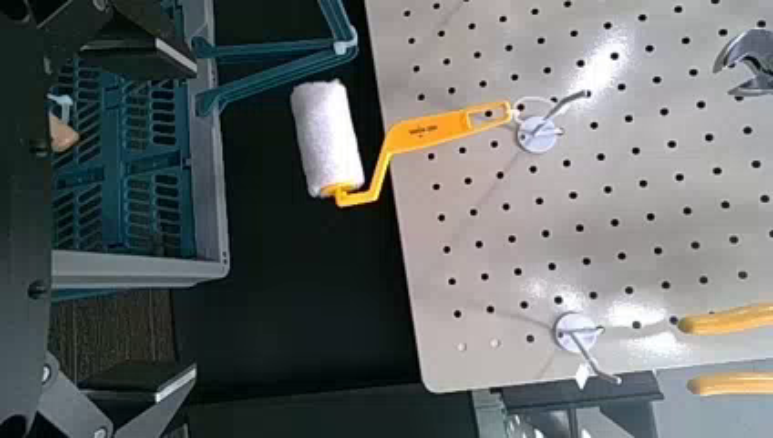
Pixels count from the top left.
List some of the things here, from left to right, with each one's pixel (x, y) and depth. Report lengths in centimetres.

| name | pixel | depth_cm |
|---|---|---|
| teal plastic crate | [126, 185] | 28.7 |
| yellow paint roller | [327, 141] | 28.1 |
| yellow handled tool | [425, 132] | 29.7 |
| metal pegboard hook | [538, 135] | 34.6 |
| metal pegboard hook | [575, 334] | 32.5 |
| white pegboard | [653, 208] | 32.8 |
| yellow handled tool | [752, 316] | 23.0 |

